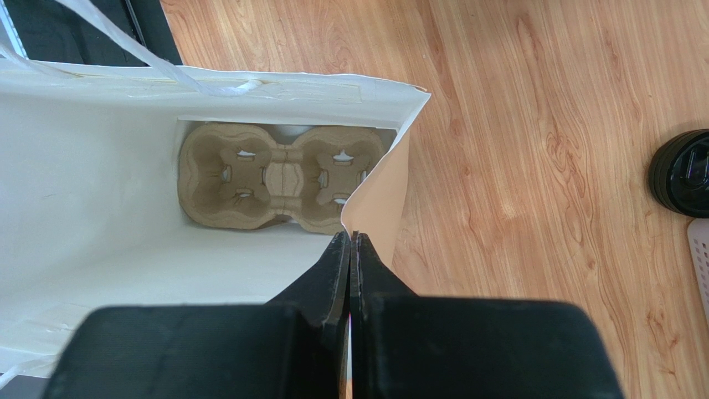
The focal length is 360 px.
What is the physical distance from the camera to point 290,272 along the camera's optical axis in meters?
0.32

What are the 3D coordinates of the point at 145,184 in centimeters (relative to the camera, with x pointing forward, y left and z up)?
(33.9, 19.6, 1.3)

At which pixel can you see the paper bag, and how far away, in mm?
(92, 183), 287 mm

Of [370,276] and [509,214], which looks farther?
[509,214]

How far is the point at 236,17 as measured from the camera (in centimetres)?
38.0

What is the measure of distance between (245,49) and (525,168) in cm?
33.4

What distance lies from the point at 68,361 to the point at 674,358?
1.952 ft

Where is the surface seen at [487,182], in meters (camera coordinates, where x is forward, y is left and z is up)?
(0.398, -0.154, 0.018)

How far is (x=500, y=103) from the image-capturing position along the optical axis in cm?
38.6

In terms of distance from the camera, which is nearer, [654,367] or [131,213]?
[131,213]

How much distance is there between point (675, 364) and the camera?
0.42 meters

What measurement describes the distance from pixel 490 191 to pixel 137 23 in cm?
42.9

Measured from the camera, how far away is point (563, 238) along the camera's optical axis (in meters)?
0.41

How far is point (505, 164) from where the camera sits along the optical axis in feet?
1.30

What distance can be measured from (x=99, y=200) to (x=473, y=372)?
1.128ft

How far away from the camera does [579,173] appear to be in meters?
0.40

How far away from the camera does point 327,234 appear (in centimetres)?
38.5

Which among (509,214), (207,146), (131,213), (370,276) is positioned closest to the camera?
(370,276)

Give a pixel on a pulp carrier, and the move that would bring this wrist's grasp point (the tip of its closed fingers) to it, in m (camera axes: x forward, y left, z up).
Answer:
[279,179], offset (0.219, 0.072, 0.037)
